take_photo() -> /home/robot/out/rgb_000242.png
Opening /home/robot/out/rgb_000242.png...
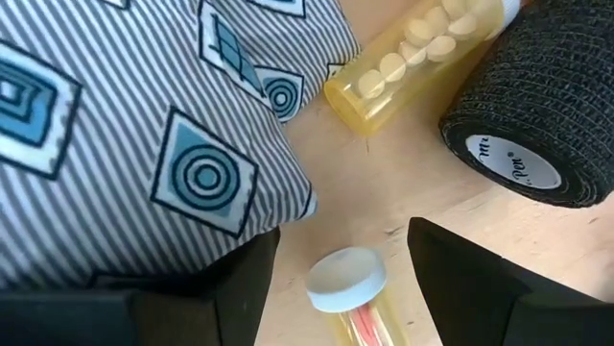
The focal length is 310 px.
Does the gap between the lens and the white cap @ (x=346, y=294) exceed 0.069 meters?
yep
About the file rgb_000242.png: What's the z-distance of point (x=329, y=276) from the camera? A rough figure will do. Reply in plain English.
Relative to the camera, point (x=329, y=276) sits at a depth of 0.11 meters.
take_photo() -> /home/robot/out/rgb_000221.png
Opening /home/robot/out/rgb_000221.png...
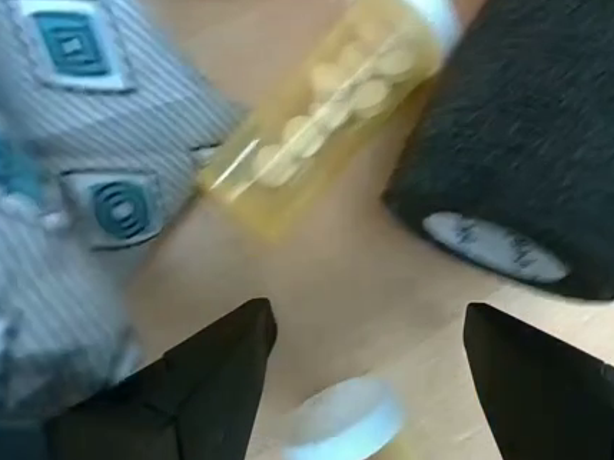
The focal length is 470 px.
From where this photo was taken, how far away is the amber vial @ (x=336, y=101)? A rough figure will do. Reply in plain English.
Along the camera's viewing axis, the amber vial @ (x=336, y=101) is 0.09 meters out.
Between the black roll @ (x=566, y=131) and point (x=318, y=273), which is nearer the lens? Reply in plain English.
Measured from the camera, the closer of point (x=318, y=273) and the black roll @ (x=566, y=131) is the black roll @ (x=566, y=131).
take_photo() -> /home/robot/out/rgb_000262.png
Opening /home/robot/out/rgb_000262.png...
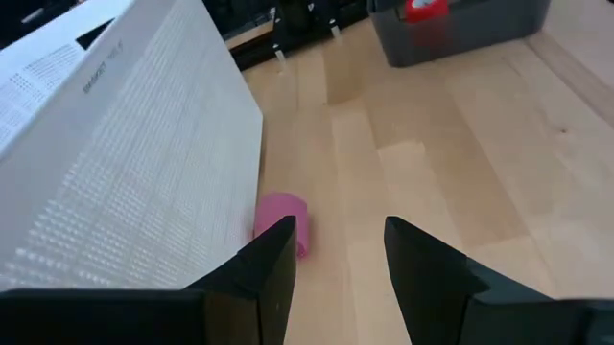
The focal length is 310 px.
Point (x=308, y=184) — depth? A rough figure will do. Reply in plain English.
Along the camera's viewing axis, point (x=308, y=184) is 0.38 meters out.
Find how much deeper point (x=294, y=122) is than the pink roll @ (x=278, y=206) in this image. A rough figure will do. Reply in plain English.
Point (x=294, y=122) is more remote from the camera than the pink roll @ (x=278, y=206) by 0.17 meters.
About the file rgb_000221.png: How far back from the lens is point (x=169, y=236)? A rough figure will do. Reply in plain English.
Point (x=169, y=236) appears at a camera distance of 0.10 meters.
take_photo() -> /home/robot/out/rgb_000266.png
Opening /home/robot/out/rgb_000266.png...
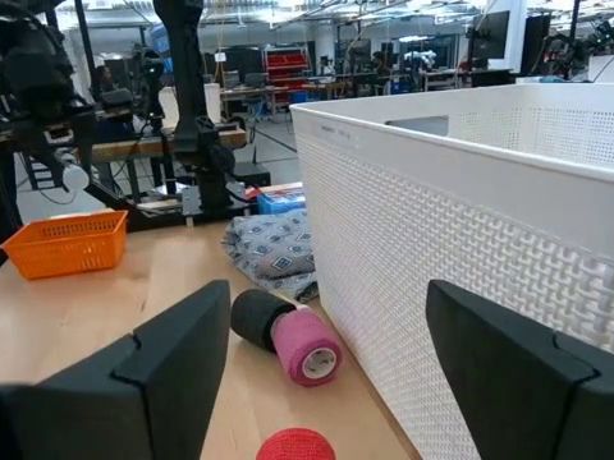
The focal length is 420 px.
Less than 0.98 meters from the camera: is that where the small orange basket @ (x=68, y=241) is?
yep
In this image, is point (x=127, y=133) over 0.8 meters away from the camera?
yep
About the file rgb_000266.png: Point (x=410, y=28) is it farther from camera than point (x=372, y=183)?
yep
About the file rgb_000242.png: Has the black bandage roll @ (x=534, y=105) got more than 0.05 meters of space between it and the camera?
yep
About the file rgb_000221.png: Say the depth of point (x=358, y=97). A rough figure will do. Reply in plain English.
In camera coordinates, point (x=358, y=97) has a depth of 0.09 meters.
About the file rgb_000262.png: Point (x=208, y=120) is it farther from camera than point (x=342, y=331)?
yep
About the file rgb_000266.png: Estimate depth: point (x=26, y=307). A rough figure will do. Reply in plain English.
Relative to the camera, point (x=26, y=307) sits at a depth of 0.51 meters.
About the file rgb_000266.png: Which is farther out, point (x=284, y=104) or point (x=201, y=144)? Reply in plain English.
Of point (x=284, y=104) and point (x=201, y=144), the one with the larger depth is point (x=284, y=104).
